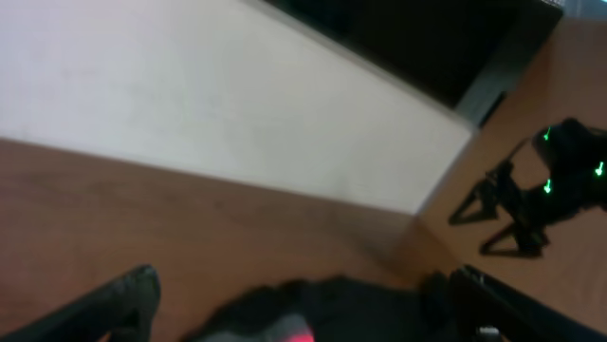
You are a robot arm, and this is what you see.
Give the depth of the point at (x=533, y=129) relative to the camera. I need it in metres. 0.817 meters
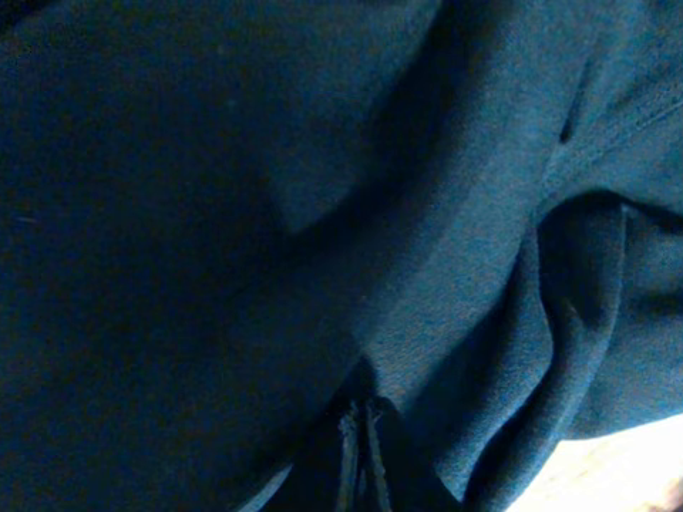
Give the depth of the point at (x=431, y=124) relative to the camera. I need it in metres. 0.103 meters
